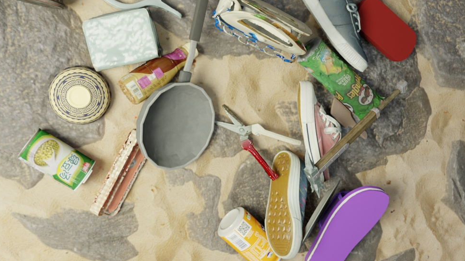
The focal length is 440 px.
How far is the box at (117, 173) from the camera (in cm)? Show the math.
Edge pixels: (135, 129), (91, 212)
Actual span parallel to the image plane ≈ 18.6 cm
Apparent span = sqrt((135 - 91)^2 + (212 - 129)^2) = 94 px
Distance = focal length * actual span / apparent span = 440 * 18.6 / 94 = 87.1 cm
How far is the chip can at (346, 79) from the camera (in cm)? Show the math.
Edge pixels: (308, 42), (377, 106)
Actual span parallel to the image plane ≈ 21.2 cm
Apparent span = sqrt((377 - 308)^2 + (106 - 42)^2) = 94 px
Distance = focal length * actual span / apparent span = 440 * 21.2 / 94 = 99.2 cm
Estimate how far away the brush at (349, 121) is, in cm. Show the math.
Edge pixels: (331, 104), (366, 137)
Actual span parallel to the image plane ≈ 11.5 cm
Apparent span = sqrt((366 - 331)^2 + (137 - 104)^2) = 48 px
Distance = focal length * actual span / apparent span = 440 * 11.5 / 48 = 105.4 cm
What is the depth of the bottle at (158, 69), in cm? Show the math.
Edge pixels: (122, 92), (189, 46)
Actual span parallel to the image plane ≈ 16.0 cm
Apparent span = sqrt((189 - 122)^2 + (92 - 46)^2) = 81 px
Distance = focal length * actual span / apparent span = 440 * 16.0 / 81 = 86.9 cm
